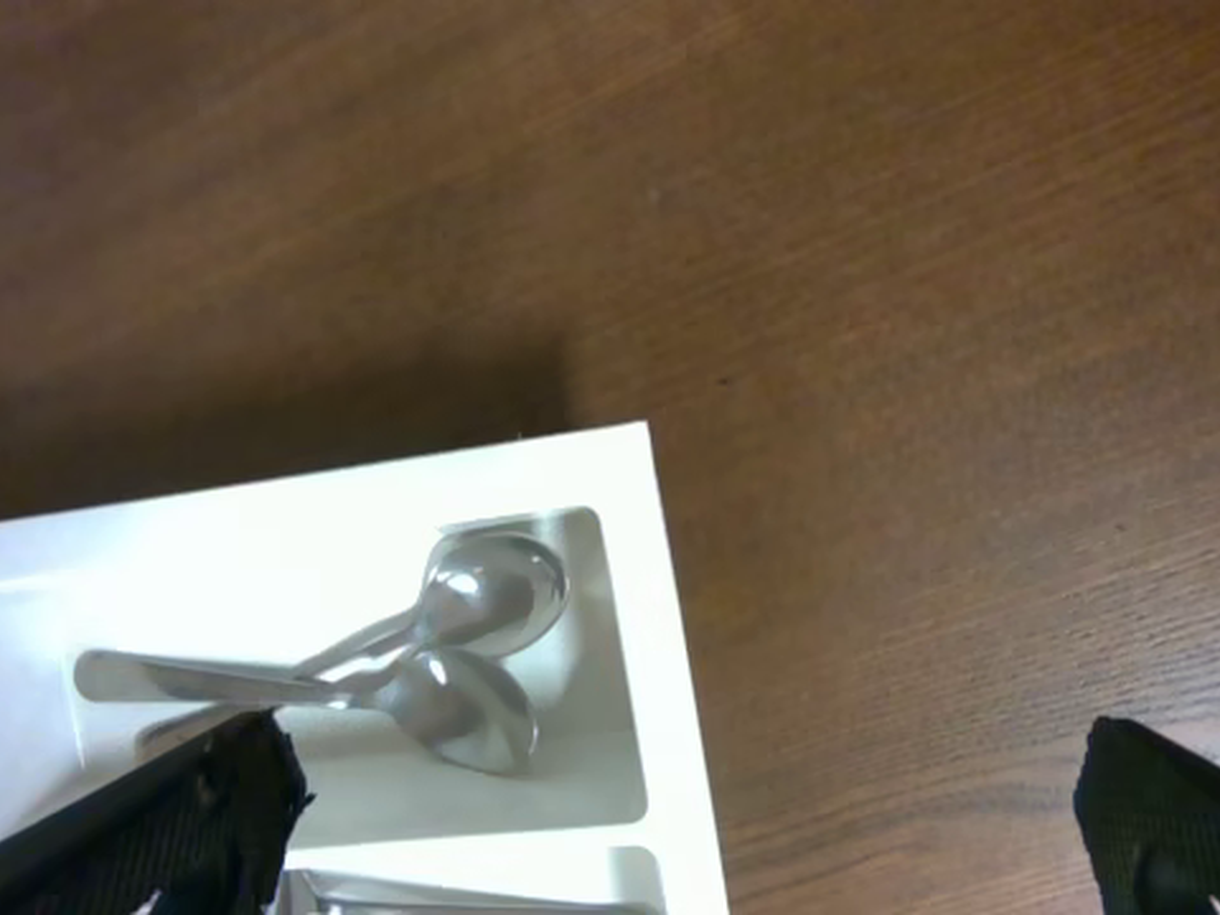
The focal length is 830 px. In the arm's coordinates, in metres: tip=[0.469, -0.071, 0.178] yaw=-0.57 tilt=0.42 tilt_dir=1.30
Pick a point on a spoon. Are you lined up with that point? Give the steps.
Spoon: pixel (451, 697)
Spot straight below the gripper: (753, 545)
Error right in the image ≈ -0.100 m
Error up in the image ≈ -0.051 m
Image right, in the arm's axes = (cos(yaw), sin(yaw)) = (cos(-0.57), sin(-0.57)) = (0.842, -0.540)
Image up, in the arm's axes = (-sin(yaw), cos(yaw)) = (0.540, 0.842)
Move = error right · image right + error up · image up = -0.100 · (0.842, -0.540) + (-0.051) · (0.540, 0.842) = (-0.112, 0.011) m
New position = tip + move = (0.469, -0.071) + (-0.112, 0.011) = (0.357, -0.060) m
Distance to move = √((-0.112)² + 0.011²) = 0.113 m
Lined up (within 0.02 m)? 0.113 ≥ 0.02, so no
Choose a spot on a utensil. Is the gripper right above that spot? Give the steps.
Utensil: pixel (491, 601)
Spot straight below the gripper: (753, 545)
Error right in the image ≈ -0.085 m
Error up in the image ≈ -0.018 m
Image right, in the arm's axes = (cos(yaw), sin(yaw)) = (cos(-0.57), sin(-0.57)) = (0.842, -0.540)
Image up, in the arm's axes = (-sin(yaw), cos(yaw)) = (0.540, 0.842)
Move = error right · image right + error up · image up = -0.085 · (0.842, -0.540) + (-0.018) · (0.540, 0.842) = (-0.081, 0.031) m
New position = tip + move = (0.469, -0.071) + (-0.081, 0.031) = (0.388, -0.040) m
Distance to move = √((-0.081)² + 0.031²) = 0.087 m
Lined up (within 0.02 m)? 0.087 ≥ 0.02, so no
